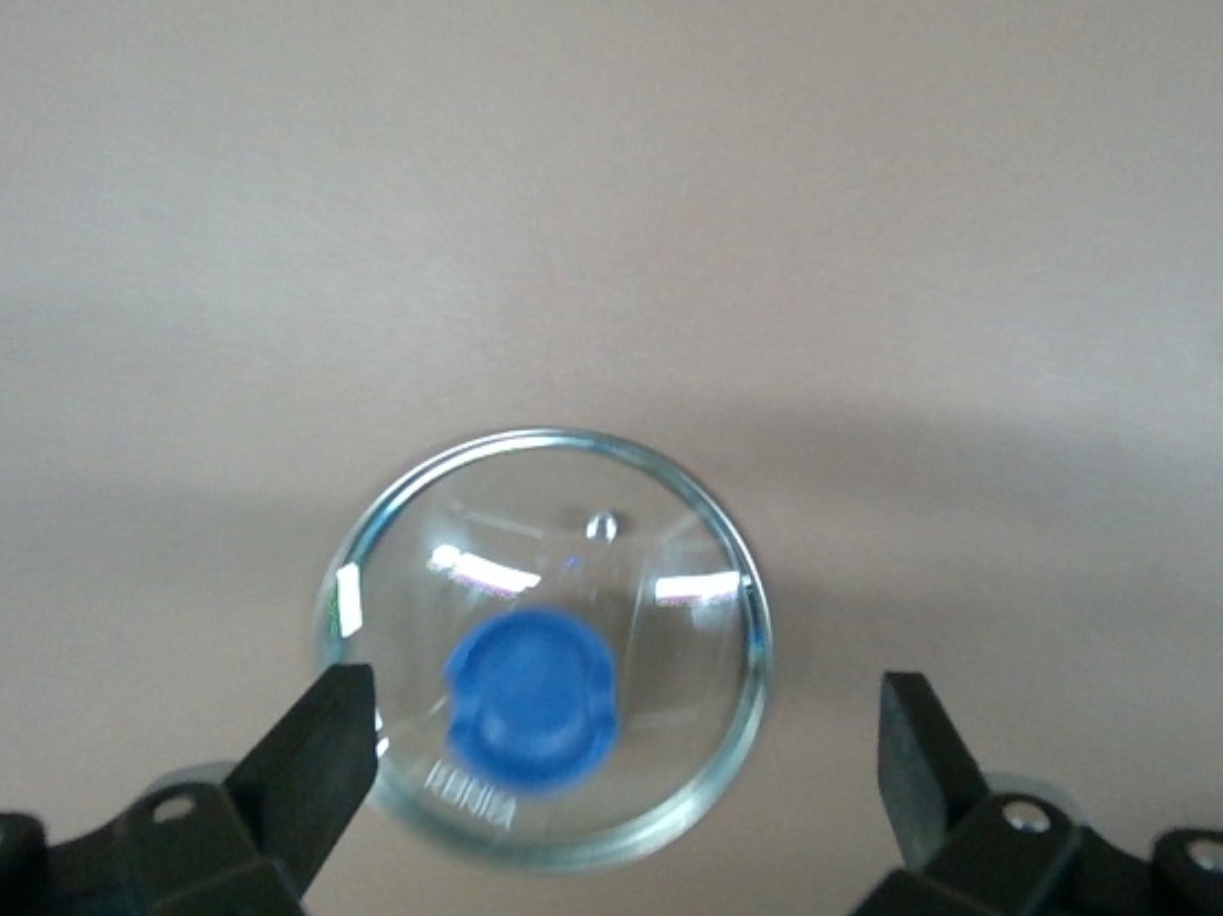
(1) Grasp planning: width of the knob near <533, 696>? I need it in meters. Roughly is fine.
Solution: Probably around 0.05 meters.
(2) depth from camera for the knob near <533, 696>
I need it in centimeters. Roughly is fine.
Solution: The knob near <533, 696> sits about 28 centimeters away.
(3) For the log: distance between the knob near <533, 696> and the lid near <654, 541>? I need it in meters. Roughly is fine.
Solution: ~0.08 meters
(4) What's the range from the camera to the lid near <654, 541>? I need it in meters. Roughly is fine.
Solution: The depth is 0.33 meters.
